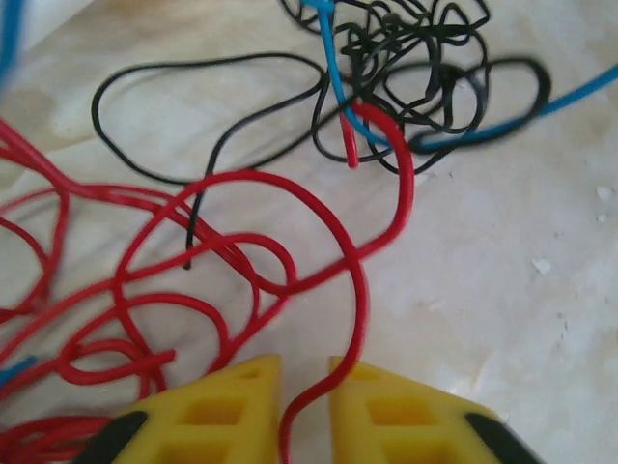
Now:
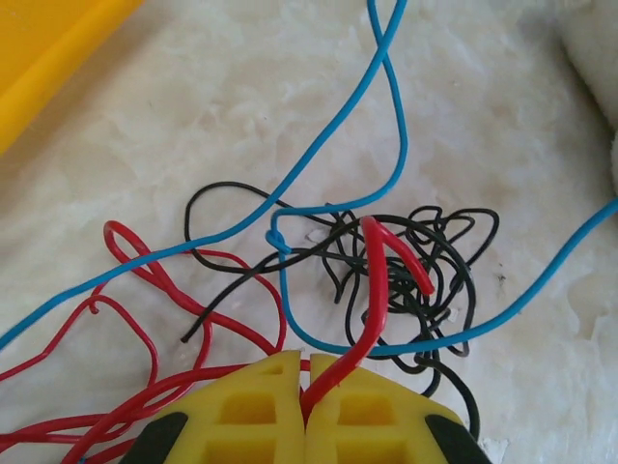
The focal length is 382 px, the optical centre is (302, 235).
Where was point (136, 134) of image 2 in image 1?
out of view
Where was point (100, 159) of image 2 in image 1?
out of view
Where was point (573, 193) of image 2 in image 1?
out of view
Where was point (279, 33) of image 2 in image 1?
out of view
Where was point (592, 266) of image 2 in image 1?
out of view
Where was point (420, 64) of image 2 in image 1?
out of view
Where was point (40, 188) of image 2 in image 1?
out of view
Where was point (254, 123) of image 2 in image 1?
out of view
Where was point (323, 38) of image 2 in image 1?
out of view
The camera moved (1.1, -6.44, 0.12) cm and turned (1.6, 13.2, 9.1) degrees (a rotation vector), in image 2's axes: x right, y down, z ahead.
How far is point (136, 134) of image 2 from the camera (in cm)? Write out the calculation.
Match in image 1: out of view, so can't triangulate
Depth by eye: about 14.7 cm
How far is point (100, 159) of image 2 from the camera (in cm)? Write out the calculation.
Match in image 1: out of view, so can't triangulate
Depth by eye: about 13.8 cm
